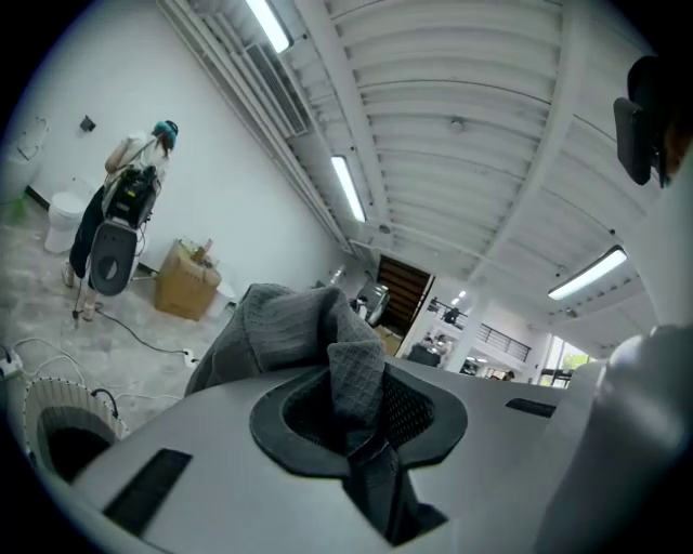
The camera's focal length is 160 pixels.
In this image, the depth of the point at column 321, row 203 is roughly 2871 mm.
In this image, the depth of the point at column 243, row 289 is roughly 2674 mm.
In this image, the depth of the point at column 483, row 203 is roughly 1443 mm.
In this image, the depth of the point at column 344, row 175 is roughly 1850 mm.
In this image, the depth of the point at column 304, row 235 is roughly 3423 mm.
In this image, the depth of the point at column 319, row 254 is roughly 4075 mm.
